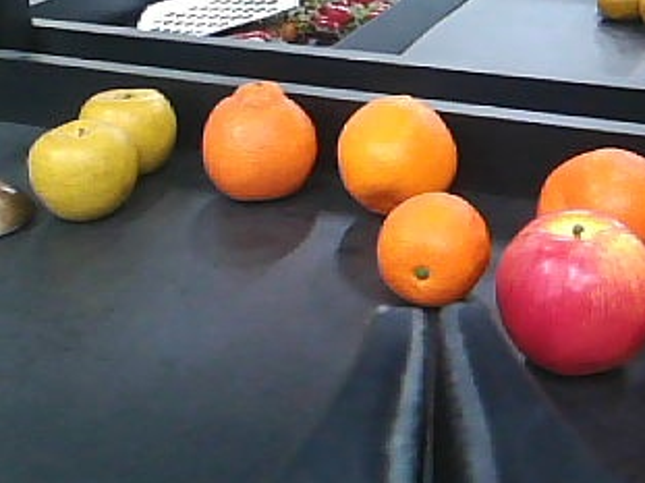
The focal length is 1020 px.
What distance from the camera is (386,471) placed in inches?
3.29

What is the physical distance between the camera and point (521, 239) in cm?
60.5

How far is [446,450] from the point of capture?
103 mm

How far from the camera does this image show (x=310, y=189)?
2.883 feet

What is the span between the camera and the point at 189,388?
629 mm

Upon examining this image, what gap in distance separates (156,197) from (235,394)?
0.306 metres

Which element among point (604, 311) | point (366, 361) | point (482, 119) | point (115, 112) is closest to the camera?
point (366, 361)

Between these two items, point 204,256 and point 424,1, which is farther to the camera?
point 424,1

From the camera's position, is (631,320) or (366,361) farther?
(631,320)

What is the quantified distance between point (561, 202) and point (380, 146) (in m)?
0.157

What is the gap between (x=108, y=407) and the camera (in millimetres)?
617

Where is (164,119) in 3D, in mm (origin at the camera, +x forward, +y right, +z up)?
(906, -137, 107)

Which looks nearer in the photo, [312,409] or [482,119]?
[312,409]

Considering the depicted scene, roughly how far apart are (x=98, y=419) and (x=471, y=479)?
1.793 feet

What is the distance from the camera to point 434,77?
93.4 cm

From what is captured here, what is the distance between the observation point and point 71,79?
1013 millimetres

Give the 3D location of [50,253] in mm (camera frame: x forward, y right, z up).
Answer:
(798, -201, -7)

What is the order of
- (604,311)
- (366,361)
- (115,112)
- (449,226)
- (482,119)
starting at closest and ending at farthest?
(366,361)
(604,311)
(449,226)
(482,119)
(115,112)

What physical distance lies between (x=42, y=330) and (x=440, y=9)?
80.4cm

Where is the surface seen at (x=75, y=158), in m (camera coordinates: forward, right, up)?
(0.814, -0.189, 0.065)

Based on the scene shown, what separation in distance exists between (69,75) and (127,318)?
0.389 meters

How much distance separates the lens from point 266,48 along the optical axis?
1016mm

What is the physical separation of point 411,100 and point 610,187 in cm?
19.6
